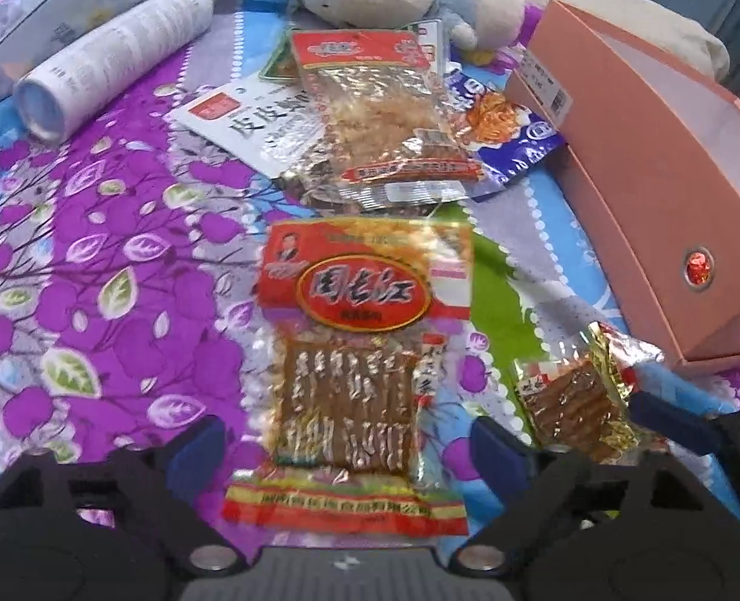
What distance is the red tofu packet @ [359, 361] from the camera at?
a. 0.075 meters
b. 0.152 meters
b.
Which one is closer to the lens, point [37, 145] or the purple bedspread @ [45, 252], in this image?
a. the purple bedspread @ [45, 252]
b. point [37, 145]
a.
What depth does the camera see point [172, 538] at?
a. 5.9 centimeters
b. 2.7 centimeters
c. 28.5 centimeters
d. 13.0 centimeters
a.
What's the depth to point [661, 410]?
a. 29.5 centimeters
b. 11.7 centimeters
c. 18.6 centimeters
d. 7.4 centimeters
c.
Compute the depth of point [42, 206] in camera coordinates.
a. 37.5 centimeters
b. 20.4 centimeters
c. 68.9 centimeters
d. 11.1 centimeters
b.
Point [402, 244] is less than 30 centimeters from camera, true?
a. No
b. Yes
b.
